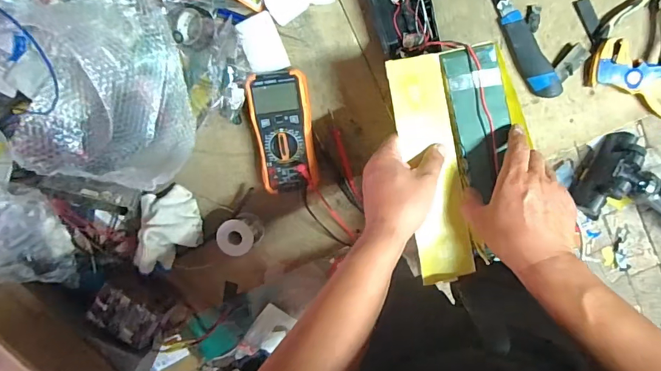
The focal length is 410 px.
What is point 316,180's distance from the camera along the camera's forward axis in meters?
0.618

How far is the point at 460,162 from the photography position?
0.490 metres

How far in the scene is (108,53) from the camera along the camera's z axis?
56.6cm

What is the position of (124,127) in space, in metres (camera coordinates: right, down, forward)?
(-0.275, -0.080, 0.588)

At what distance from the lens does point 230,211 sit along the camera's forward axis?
0.651 meters

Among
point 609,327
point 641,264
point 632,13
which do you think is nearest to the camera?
point 609,327

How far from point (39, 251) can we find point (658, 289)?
1.689 metres

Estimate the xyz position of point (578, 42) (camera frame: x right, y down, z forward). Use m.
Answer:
(0.370, -0.214, 0.564)

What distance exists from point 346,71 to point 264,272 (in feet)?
1.141

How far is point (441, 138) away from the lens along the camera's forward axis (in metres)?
0.484

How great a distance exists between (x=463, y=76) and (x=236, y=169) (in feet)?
1.230

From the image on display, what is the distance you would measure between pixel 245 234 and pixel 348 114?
0.239m

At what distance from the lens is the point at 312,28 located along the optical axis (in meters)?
0.614

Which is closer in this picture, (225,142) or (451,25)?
(451,25)

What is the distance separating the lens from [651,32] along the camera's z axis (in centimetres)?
55.0

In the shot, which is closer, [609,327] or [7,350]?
[609,327]

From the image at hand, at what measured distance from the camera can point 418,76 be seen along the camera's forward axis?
0.469 metres

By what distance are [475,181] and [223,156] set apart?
391mm

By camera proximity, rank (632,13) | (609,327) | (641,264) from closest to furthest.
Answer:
(609,327) → (632,13) → (641,264)

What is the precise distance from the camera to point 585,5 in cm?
55.3

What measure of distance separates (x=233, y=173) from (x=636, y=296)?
4.579ft

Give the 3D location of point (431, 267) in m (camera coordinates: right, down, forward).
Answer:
(0.127, 0.102, 0.496)
